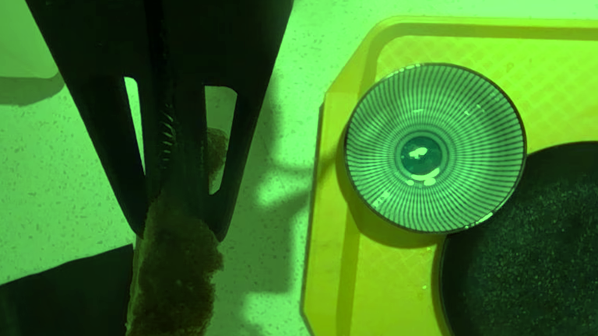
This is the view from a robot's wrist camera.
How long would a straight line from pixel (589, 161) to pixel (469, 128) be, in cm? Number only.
8.7

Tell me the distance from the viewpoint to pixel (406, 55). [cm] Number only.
42.1

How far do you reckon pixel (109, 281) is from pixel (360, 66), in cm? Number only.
27.7

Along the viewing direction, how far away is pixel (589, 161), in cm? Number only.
38.8

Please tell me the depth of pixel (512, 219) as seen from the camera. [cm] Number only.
38.6

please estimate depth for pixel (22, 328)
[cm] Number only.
41.7

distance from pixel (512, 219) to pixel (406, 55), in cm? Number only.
15.0

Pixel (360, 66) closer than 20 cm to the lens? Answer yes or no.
no

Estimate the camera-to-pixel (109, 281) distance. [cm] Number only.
41.8

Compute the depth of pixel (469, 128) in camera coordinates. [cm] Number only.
38.7

